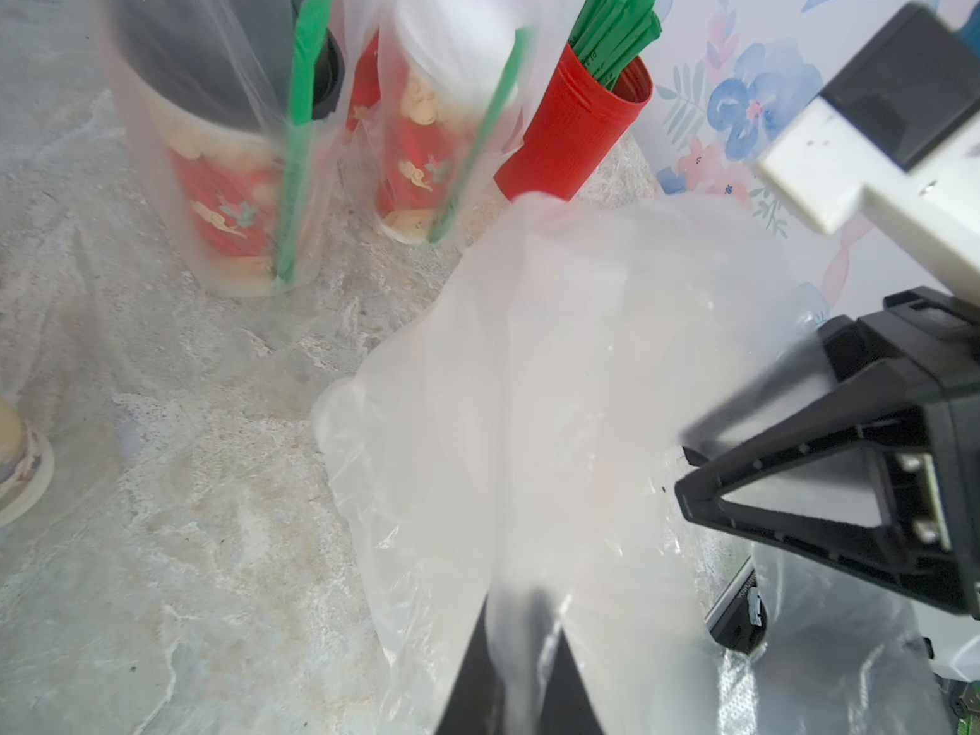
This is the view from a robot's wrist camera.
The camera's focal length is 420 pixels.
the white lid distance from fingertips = 0.26 m
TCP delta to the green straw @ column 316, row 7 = left 0.07 m, up 0.12 m, forward 0.11 m
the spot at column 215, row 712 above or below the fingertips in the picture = below
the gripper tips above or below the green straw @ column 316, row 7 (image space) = below
